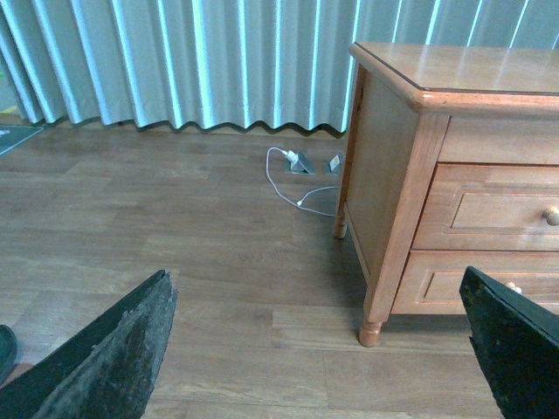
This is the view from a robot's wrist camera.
As for the surface at (93,21) and the surface at (278,214), the farther away is the surface at (93,21).
As for the surface at (348,271) and the surface at (435,184), the farther away is the surface at (348,271).
As for the surface at (432,85) and the surface at (78,106), the farther away is the surface at (78,106).
The estimated depth of the surface at (541,162) from the camera is 46.3 cm.
The segment joining the surface at (541,162) and the surface at (348,271) has a length of 51.9 cm.
